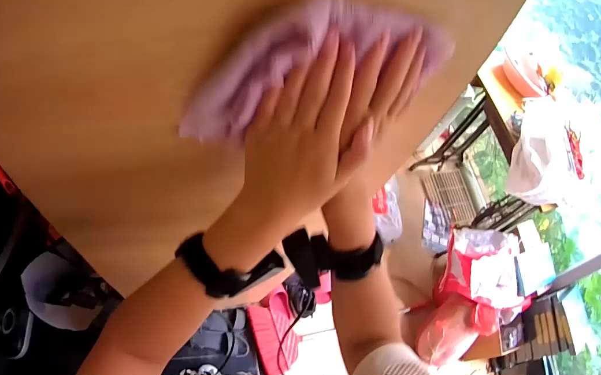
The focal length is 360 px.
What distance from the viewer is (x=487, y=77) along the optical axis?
1401mm

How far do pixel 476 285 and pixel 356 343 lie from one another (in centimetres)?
117.8

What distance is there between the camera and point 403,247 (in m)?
1.79

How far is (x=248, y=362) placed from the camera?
1274 millimetres

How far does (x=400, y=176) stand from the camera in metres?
2.03

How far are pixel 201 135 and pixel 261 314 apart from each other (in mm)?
1224

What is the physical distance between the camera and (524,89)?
138.2 cm

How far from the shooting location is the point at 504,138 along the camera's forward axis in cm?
132.6

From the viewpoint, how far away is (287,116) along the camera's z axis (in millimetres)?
254

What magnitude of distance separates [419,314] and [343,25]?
1.70 meters

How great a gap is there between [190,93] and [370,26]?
0.13 meters

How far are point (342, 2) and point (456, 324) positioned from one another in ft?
5.06

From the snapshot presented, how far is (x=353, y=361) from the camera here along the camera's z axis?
37.4 centimetres

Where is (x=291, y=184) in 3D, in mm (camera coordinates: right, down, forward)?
(-7, -3, 279)

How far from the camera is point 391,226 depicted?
1576mm

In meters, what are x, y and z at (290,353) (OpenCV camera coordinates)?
(-0.010, 0.686, 1.358)

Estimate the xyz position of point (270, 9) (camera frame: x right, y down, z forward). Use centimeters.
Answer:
(-1.3, -9.8, 17.8)
